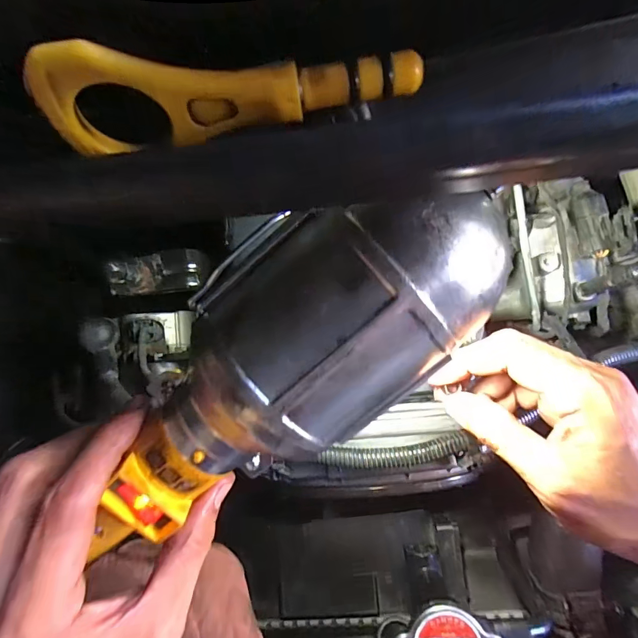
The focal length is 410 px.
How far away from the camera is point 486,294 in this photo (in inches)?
5.89

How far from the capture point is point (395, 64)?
97 millimetres

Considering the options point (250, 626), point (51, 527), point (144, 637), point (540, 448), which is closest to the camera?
point (51, 527)

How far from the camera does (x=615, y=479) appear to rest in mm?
184

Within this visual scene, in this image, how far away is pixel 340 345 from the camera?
14.0cm

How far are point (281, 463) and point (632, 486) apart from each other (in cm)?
20.8

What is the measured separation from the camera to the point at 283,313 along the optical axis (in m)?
0.151

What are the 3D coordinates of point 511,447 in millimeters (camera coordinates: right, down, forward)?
(100, 67, 213)

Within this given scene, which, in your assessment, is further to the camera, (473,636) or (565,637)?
(565,637)

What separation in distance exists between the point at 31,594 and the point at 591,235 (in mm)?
421

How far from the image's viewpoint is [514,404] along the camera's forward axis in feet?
0.848

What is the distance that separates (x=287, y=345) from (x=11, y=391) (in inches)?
20.62

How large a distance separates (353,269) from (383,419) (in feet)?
0.659

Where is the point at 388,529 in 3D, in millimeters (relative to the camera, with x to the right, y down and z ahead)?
(61, 184, 358)

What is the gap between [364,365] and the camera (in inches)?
5.70

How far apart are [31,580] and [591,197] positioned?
0.433 metres

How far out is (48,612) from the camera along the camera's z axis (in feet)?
0.474

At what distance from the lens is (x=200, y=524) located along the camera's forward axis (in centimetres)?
18.9

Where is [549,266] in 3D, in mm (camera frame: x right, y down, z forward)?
(203, -46, 360)

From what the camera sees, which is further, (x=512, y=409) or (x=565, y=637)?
(x=565, y=637)

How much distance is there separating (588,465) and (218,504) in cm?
17.6

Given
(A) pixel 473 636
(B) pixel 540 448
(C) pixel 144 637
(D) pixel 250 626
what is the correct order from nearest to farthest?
1. (C) pixel 144 637
2. (B) pixel 540 448
3. (A) pixel 473 636
4. (D) pixel 250 626
